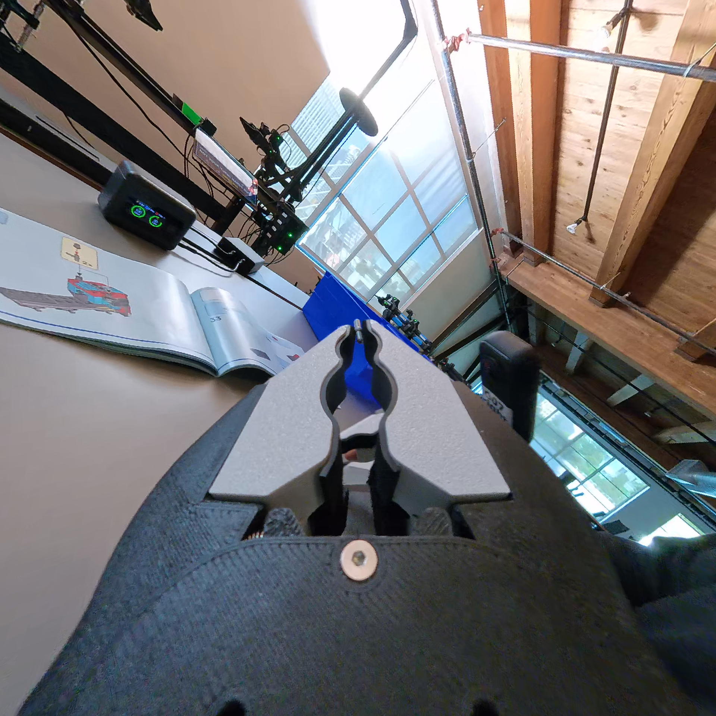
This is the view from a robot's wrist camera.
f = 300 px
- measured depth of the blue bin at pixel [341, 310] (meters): 0.55
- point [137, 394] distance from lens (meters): 0.18
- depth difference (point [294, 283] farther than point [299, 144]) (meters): 0.83
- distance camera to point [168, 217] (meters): 0.34
